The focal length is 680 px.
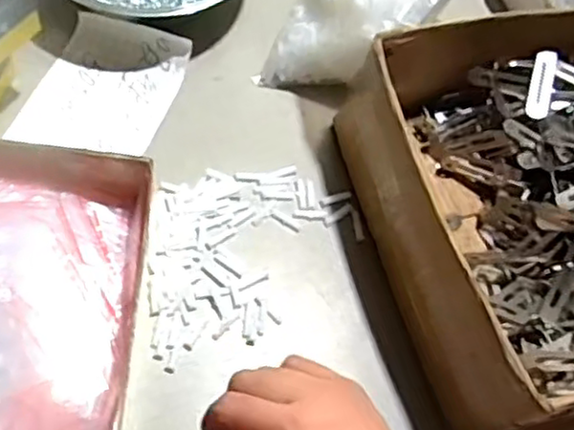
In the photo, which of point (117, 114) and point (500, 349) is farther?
point (117, 114)

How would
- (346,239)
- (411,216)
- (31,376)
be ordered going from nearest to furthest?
1. (31,376)
2. (411,216)
3. (346,239)

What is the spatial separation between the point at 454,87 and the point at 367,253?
192 mm

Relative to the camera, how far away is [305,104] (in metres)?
0.688

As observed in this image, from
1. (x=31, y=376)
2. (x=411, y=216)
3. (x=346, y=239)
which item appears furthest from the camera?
(x=346, y=239)

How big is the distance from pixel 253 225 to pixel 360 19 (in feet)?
0.708

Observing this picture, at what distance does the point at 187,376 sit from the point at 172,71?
0.302 meters

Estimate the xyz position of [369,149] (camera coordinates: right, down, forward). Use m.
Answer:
(0.069, -0.057, 0.607)

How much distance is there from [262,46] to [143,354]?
13.56 inches

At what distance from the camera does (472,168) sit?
0.660m

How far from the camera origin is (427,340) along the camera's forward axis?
0.566 meters

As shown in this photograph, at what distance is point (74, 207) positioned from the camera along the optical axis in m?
0.541

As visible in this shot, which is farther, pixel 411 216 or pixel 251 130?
pixel 251 130

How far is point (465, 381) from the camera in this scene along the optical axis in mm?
531

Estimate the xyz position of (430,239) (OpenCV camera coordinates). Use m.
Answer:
(0.103, 0.017, 0.533)

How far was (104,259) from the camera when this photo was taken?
0.520m

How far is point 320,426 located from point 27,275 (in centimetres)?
24.0

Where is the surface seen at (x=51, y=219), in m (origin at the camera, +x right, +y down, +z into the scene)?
(-0.186, 0.004, 0.519)

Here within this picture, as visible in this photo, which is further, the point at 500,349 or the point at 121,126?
the point at 121,126

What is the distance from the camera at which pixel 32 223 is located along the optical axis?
20.14 inches

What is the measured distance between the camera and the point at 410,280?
0.576 m

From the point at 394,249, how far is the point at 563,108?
0.685 feet

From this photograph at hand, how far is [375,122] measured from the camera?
580 mm
